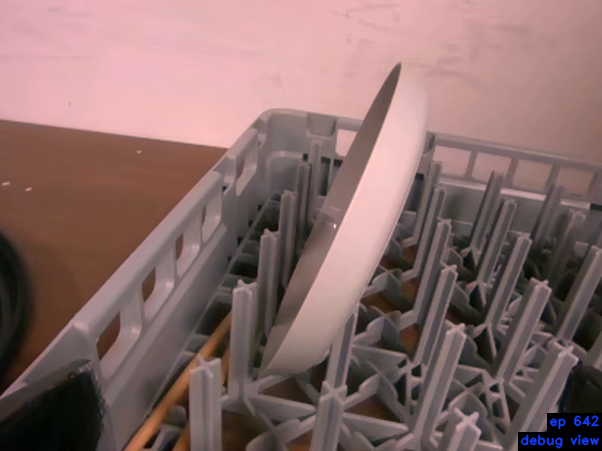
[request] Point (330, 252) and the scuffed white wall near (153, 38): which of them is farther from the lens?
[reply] the scuffed white wall near (153, 38)
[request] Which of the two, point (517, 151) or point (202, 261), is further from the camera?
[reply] point (517, 151)
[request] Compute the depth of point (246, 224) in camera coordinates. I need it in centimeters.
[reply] 42.6 centimetres
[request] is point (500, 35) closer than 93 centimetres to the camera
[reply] yes
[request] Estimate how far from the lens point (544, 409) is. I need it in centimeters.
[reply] 23.9 centimetres
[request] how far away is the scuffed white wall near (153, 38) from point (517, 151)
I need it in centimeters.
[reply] 43.9 centimetres
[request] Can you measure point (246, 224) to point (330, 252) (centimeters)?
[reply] 24.7 centimetres
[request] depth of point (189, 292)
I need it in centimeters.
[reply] 30.0 centimetres
